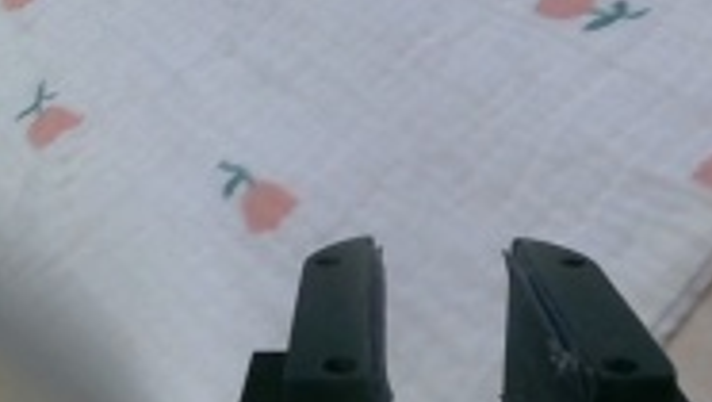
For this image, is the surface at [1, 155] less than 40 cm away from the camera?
yes

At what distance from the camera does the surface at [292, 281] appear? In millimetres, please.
roughly 196 mm

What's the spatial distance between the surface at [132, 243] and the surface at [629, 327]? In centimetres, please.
roughly 16.0 cm

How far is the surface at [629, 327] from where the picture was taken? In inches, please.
roughly 3.2 in

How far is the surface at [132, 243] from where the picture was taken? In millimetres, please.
roughly 216 mm

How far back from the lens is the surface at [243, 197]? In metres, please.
roughly 0.216 m

